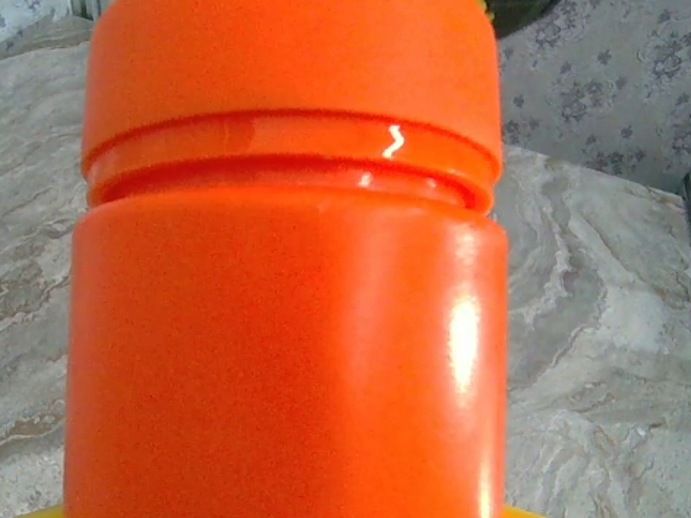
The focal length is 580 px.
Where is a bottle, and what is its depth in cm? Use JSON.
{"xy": [284, 400], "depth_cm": 4.9}
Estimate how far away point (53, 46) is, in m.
0.628
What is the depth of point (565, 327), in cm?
42.8
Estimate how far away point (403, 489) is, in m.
0.051
